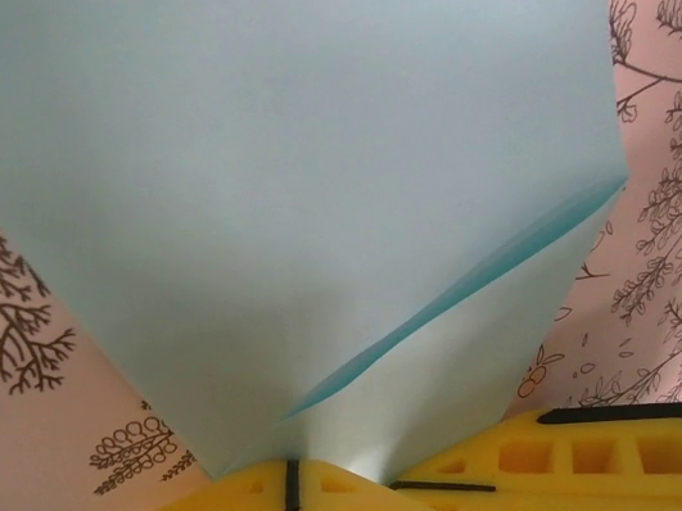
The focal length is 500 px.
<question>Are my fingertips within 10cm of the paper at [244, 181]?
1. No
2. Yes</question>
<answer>2</answer>
